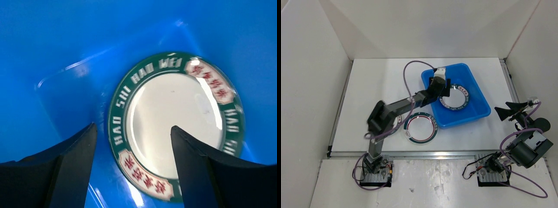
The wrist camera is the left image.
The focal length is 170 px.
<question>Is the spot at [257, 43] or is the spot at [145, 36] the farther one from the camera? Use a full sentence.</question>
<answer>Comparing the spot at [257, 43] with the spot at [145, 36], the object at greater depth is the spot at [145, 36].</answer>
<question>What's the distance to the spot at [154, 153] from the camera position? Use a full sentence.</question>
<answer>From the viewpoint of this photo, the spot at [154, 153] is 20.3 cm away.</answer>
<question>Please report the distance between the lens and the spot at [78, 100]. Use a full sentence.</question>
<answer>Measured from the camera, the spot at [78, 100] is 19.7 cm away.</answer>
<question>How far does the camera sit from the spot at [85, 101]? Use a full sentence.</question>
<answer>Looking through the camera, the spot at [85, 101] is about 20.0 cm away.</answer>
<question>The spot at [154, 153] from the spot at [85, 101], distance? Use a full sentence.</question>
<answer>Measured in 3D, the distance from the spot at [154, 153] to the spot at [85, 101] is 10.3 cm.</answer>
